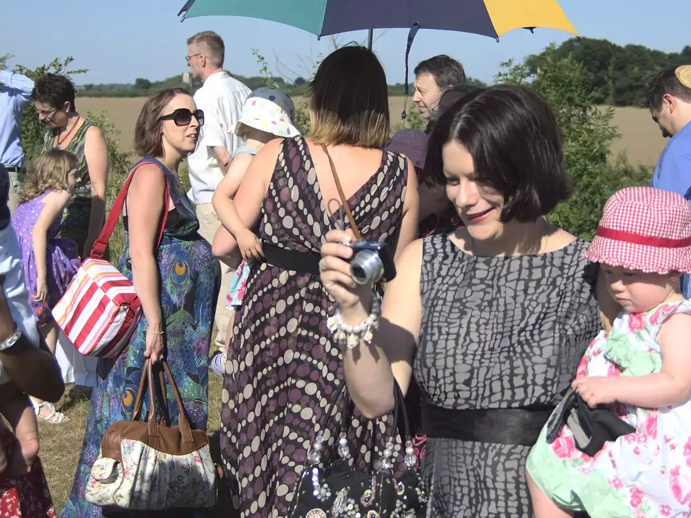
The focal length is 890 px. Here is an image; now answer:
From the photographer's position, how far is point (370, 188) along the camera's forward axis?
3.27m

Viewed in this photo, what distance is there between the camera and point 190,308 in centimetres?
436

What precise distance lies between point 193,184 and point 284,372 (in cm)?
491

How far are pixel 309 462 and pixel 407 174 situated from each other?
50.8 inches

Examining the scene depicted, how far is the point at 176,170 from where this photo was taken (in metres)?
4.59

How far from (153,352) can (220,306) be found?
3439mm

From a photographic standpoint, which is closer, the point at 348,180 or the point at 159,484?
the point at 348,180

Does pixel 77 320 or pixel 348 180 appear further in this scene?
pixel 77 320

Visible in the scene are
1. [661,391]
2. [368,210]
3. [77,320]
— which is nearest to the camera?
[661,391]

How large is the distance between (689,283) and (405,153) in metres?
1.59

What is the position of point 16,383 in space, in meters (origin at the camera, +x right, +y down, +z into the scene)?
(-0.83, 0.31, 2.27)

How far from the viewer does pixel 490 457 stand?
7.36 feet

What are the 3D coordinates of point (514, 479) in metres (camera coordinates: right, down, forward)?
(0.42, 0.55, 2.23)

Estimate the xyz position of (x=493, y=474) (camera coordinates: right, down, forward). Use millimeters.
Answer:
(370, 540, 2239)

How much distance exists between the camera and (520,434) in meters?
2.24

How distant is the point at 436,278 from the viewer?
92.5 inches

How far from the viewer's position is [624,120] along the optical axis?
2629cm

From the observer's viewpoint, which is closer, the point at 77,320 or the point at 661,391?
the point at 661,391

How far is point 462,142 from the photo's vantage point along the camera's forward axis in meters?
2.23

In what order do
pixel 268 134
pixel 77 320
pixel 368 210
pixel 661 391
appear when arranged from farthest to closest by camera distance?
pixel 268 134
pixel 77 320
pixel 368 210
pixel 661 391

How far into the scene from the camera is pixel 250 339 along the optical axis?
3.38 metres

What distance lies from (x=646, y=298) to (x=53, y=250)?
15.2ft

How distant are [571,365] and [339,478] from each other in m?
0.65
